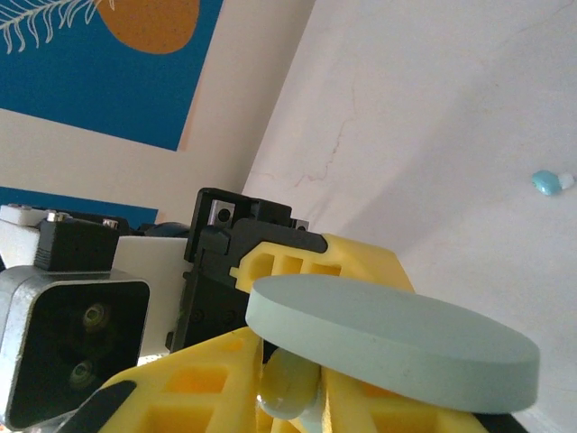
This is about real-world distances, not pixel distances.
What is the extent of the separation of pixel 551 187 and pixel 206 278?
11.10 inches

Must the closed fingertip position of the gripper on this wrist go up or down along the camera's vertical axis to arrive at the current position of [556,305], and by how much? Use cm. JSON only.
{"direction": "down", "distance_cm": 3.6}

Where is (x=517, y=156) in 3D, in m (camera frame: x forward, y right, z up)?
(0.310, 0.203, 0.053)

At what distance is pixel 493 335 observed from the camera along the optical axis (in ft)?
0.217

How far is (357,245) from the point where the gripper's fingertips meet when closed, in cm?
3.8

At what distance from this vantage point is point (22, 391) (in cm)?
9.3

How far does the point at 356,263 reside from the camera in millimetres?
106

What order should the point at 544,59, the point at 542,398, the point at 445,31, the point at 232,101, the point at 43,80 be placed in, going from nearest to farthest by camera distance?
the point at 542,398, the point at 544,59, the point at 445,31, the point at 43,80, the point at 232,101

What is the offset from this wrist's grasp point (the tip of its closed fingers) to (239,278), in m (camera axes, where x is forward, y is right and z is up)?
(0.034, -0.018, 0.011)

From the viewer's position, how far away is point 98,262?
0.118 m

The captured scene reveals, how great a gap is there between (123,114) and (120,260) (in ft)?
1.734

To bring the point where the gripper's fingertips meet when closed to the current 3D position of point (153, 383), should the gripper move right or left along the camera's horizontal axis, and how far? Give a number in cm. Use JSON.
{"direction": "left", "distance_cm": 2.5}

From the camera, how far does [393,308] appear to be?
0.073m

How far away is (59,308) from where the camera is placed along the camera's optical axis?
98mm

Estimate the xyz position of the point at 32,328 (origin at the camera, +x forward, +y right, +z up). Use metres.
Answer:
(0.093, -0.067, -0.030)

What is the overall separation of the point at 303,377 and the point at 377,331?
0.101 feet

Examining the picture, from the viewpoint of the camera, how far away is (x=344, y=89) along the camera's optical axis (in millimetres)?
502

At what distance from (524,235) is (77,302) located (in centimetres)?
32.6

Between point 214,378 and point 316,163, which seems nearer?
point 214,378

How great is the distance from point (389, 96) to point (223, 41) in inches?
12.93

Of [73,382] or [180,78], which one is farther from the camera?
[180,78]

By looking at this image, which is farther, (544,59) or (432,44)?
(432,44)

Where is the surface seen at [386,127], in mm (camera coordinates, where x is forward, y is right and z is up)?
(433, 122, 109)

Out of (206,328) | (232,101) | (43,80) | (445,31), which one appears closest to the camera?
(206,328)

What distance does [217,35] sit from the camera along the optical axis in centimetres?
59.6

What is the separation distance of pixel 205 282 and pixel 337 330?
0.302 feet

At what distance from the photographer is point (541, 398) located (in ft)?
0.894
